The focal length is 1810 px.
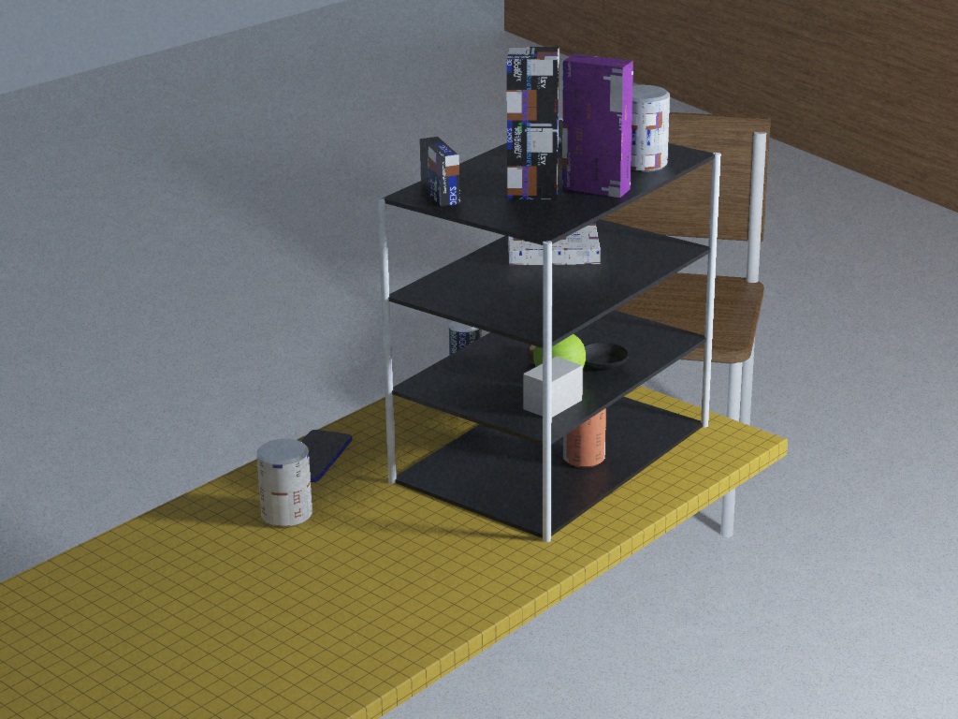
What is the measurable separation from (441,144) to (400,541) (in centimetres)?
56.1

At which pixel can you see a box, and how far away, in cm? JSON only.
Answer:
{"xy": [532, 123], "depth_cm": 247.0}

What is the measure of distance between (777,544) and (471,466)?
1.47 m

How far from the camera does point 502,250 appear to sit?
2746mm

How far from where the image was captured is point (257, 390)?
4766 millimetres

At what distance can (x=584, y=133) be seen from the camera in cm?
250.3

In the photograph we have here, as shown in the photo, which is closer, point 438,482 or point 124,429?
point 438,482

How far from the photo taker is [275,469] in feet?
8.41

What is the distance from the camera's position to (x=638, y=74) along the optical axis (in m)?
7.16

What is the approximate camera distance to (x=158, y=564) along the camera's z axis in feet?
8.28

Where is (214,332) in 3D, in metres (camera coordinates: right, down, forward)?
(-0.743, -0.075, 5.101)

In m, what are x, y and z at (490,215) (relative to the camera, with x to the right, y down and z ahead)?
(0.016, -0.195, 2.464)

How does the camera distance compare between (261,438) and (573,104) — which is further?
(261,438)

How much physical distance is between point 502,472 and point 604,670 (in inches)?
39.74

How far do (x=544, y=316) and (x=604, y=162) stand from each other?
0.25 metres

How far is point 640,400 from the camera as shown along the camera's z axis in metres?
2.96

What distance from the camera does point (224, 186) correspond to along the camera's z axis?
6.18m

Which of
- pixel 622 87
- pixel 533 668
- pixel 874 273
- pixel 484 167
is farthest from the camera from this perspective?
pixel 874 273
